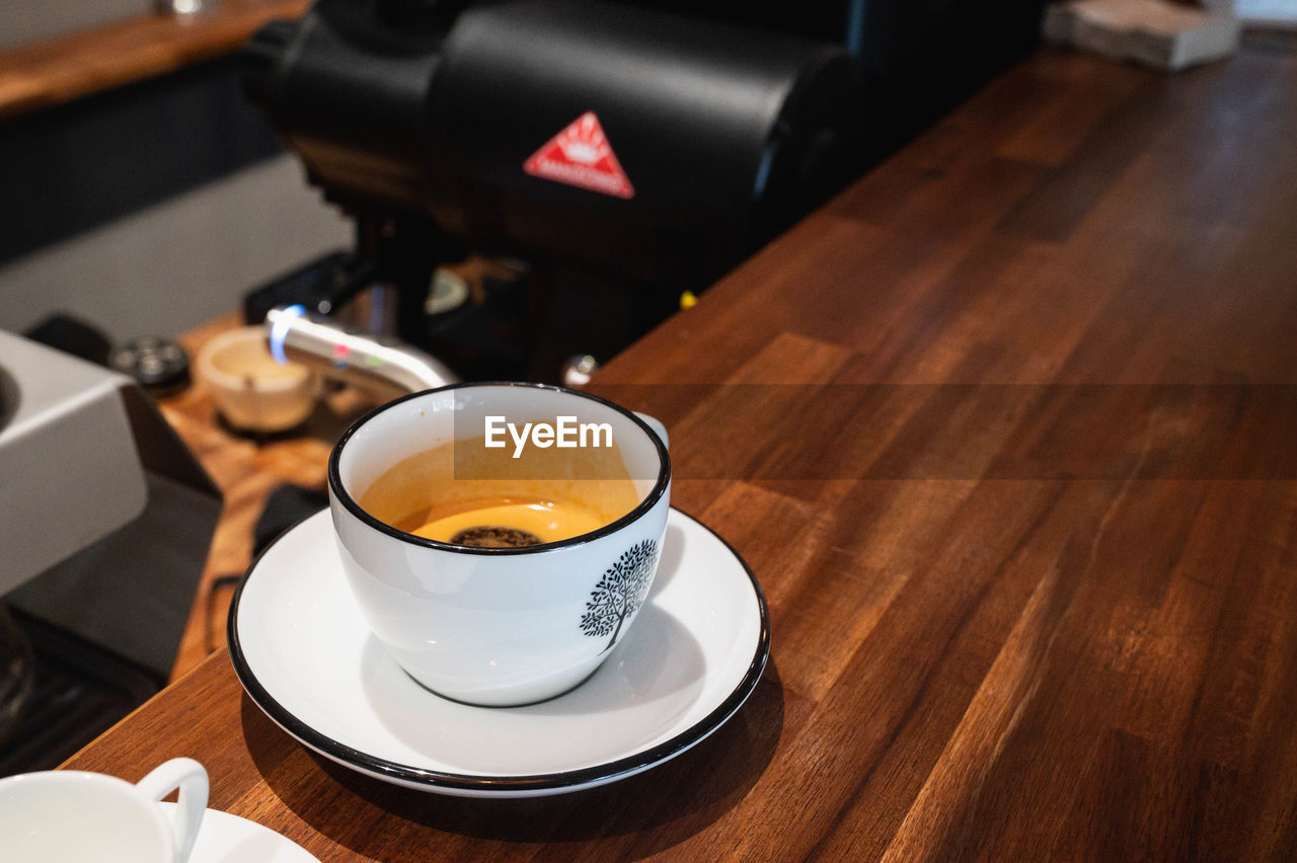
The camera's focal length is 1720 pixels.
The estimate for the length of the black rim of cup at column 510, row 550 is 0.092 m.
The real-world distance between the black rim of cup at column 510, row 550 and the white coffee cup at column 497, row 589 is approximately 0.012 m.
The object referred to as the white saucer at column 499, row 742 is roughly 0.145 m long.
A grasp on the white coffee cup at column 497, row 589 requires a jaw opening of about 0.088 m.
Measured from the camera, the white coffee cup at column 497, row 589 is 0.447 m away.
